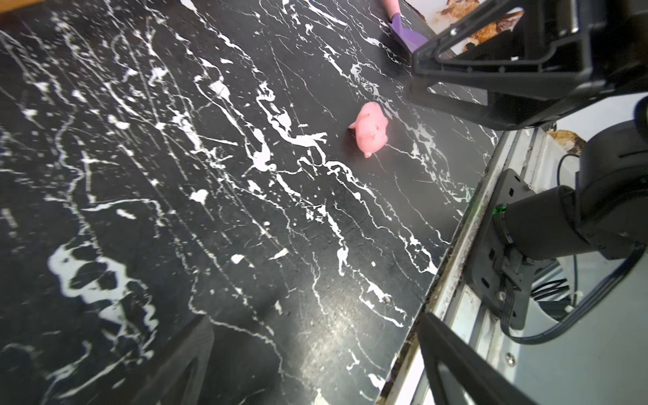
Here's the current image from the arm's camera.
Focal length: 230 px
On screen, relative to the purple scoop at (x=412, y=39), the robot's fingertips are lower.
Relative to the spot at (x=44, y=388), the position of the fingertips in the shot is higher.
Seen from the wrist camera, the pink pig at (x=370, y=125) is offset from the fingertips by 52 millimetres right.
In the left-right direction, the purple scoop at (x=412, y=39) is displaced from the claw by 150 millimetres right.
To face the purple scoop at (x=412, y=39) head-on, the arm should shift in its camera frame up.
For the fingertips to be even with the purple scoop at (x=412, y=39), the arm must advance 356 millimetres.
